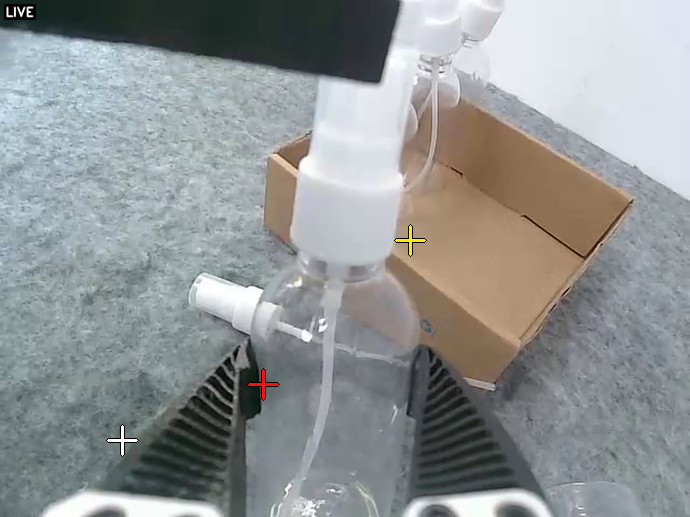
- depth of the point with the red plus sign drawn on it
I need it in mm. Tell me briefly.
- Roughly 124 millimetres from the viewpoint.
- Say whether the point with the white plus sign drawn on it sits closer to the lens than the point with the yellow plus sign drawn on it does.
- Yep.
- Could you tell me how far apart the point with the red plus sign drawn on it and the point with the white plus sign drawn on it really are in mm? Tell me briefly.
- Around 113 millimetres.
